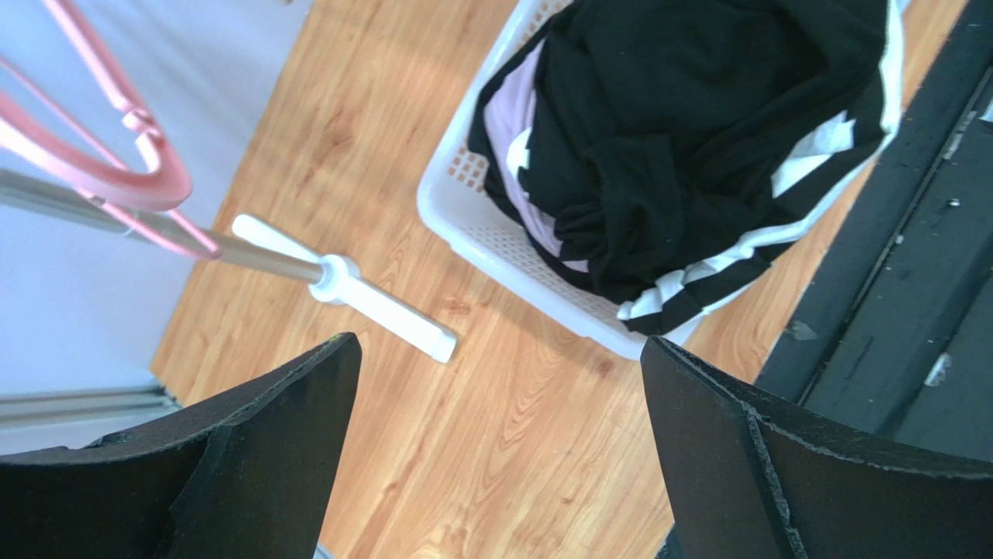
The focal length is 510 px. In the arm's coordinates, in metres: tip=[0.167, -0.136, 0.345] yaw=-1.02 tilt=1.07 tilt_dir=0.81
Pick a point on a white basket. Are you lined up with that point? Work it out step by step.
White basket: pixel (460, 214)
Going straight down, the gripper lands at: (660, 356)
Error right in the picture: about -0.165 m
Error up in the picture: about 0.127 m
Picture right, in the arm's axes = (cos(yaw), sin(yaw)) = (cos(-1.02), sin(-1.02)) = (0.523, -0.852)
Picture up, in the arm's axes = (-sin(yaw), cos(yaw)) = (0.852, 0.523)
Move = error right * picture right + error up * picture up = -0.165 * (0.523, -0.852) + 0.127 * (0.852, 0.523) = (0.022, 0.207) m
Target = tip + move = (0.167, -0.136) + (0.022, 0.207) = (0.189, 0.071) m
Distance to move = sqrt(0.022^2 + 0.207^2) = 0.208 m
Lined up (within 0.02 m)? 0.208 >= 0.02, so no
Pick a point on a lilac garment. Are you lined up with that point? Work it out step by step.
Lilac garment: pixel (508, 113)
Going straight down, the gripper lands at: (660, 356)
Error right in the picture: about -0.095 m
Error up in the picture: about 0.191 m
Picture right, in the arm's axes = (cos(yaw), sin(yaw)) = (cos(-1.02), sin(-1.02)) = (0.523, -0.852)
Picture up, in the arm's axes = (-sin(yaw), cos(yaw)) = (0.852, 0.523)
Move = error right * picture right + error up * picture up = -0.095 * (0.523, -0.852) + 0.191 * (0.852, 0.523) = (0.113, 0.181) m
Target = tip + move = (0.167, -0.136) + (0.113, 0.181) = (0.280, 0.045) m
Distance to move = sqrt(0.113^2 + 0.181^2) = 0.213 m
Lined up (within 0.02 m)? 0.213 >= 0.02, so no
